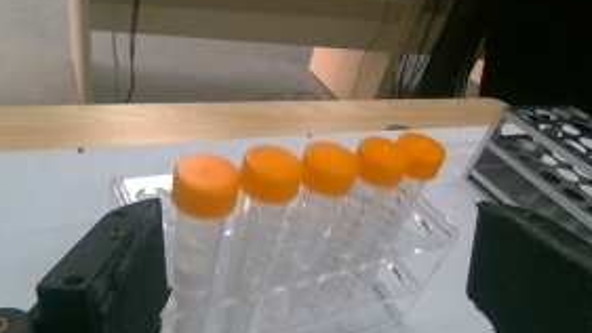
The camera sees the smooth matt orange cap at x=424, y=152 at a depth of 19 cm.
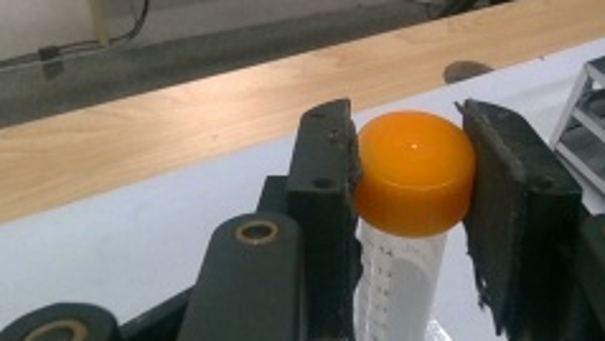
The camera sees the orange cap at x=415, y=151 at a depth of 9 cm.
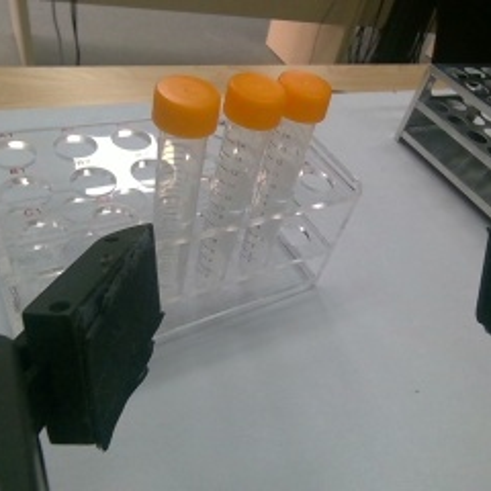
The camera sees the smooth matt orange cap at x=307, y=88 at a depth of 16 cm.
